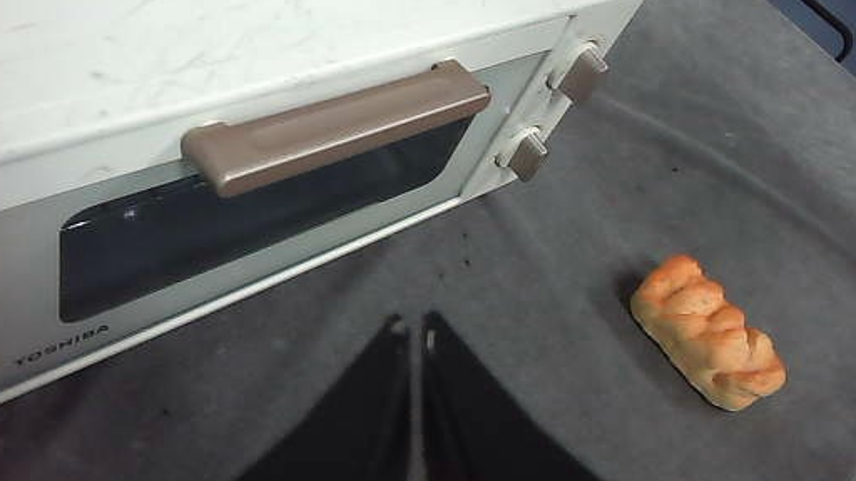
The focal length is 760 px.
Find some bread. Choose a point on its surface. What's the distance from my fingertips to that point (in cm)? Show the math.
Where the fingertips would meet: pixel (423, 336), depth ~ 12.3 cm
Bread: pixel (706, 331), depth ~ 50.1 cm
Ahead = object depth - fingertip depth = 50.1 - 12.3 = 37.8 cm
Right of the fingertips ~ 18.9 cm
Down from the fingertips ~ 8.7 cm
Total distance = sqrt(ahead**2 + right**2 + down**2) = sqrt(37.8**2 + 18.9**2 + 8.7**2) = 43.1 cm
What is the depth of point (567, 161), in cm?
63.3
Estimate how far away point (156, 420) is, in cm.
38.9
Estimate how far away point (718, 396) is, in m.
0.502
